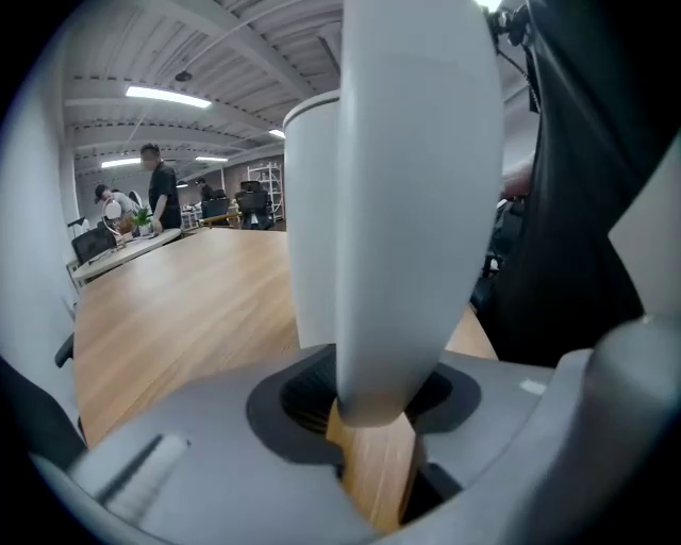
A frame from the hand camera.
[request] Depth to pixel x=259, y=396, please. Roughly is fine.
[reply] 5 centimetres
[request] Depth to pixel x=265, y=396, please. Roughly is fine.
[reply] 5 centimetres
